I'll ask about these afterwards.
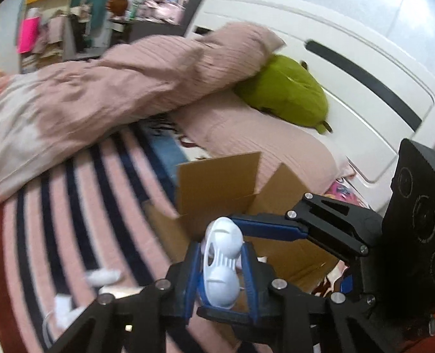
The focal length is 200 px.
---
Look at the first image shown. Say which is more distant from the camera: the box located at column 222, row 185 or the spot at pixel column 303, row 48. spot at pixel column 303, row 48
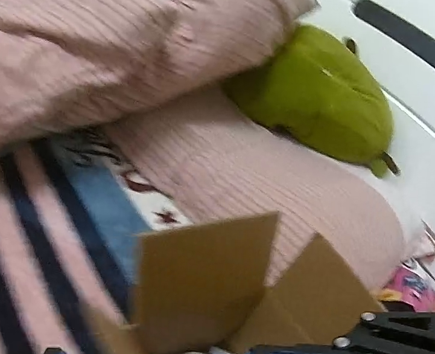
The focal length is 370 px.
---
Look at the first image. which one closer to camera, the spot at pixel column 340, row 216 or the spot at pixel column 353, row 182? spot at pixel column 340, row 216
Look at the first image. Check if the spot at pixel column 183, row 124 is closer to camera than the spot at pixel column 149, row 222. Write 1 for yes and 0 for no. 0
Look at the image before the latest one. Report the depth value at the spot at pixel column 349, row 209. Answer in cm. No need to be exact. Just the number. 12
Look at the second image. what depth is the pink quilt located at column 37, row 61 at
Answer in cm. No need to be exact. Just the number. 40
